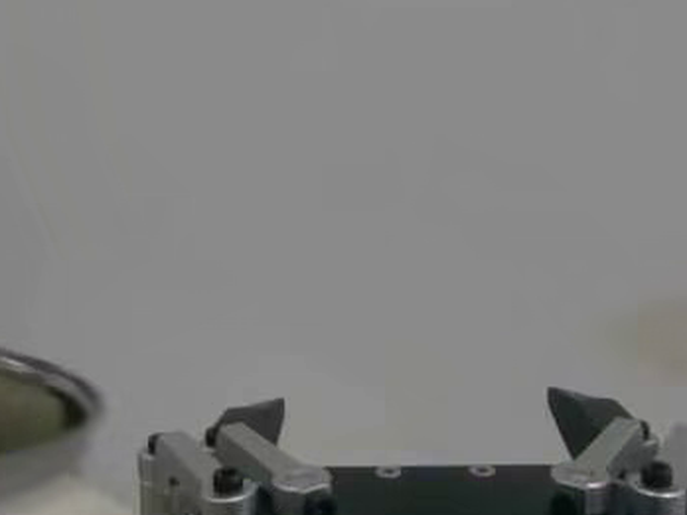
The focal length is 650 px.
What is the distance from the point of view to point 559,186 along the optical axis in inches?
21.41

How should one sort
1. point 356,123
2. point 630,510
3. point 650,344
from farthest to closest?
point 356,123 → point 650,344 → point 630,510

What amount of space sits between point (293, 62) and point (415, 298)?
24.6cm

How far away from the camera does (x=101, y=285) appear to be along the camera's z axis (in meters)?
0.625

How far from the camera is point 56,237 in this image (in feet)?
2.096

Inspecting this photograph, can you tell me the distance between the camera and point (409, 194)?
0.568 metres

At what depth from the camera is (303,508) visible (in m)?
0.149

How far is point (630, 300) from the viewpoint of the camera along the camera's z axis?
529 millimetres

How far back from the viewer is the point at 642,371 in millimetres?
524

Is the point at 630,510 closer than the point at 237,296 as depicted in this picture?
Yes

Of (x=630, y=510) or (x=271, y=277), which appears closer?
(x=630, y=510)

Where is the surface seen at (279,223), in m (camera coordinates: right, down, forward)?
(-0.057, -0.030, 0.594)

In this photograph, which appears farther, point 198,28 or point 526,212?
point 198,28

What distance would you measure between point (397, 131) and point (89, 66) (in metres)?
0.314

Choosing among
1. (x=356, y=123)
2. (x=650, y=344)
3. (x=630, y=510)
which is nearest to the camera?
(x=630, y=510)

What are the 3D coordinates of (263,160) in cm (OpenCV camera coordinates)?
(-7.2, -8.9, 60.3)

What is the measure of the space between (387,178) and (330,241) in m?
0.075

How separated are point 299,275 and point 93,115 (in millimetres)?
260

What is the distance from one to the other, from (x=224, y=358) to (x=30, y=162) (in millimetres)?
275

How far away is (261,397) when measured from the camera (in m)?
0.583

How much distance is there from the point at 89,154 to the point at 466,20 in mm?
376

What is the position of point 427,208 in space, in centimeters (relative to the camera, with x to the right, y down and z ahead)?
(7.4, -4.3, 56.4)

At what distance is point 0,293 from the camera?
64.5 centimetres
